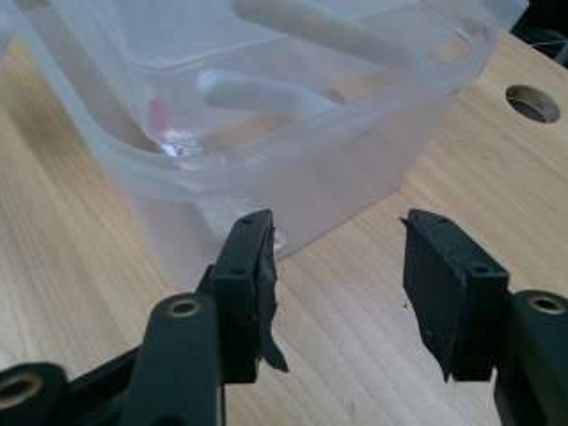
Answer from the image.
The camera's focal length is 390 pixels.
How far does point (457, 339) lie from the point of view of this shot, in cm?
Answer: 7.2 cm
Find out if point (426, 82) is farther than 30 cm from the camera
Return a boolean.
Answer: false
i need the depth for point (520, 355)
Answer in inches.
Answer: 2.4 in
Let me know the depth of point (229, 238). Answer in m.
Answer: 0.090 m
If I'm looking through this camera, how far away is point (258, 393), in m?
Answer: 0.174 m
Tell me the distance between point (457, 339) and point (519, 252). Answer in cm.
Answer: 19.5 cm
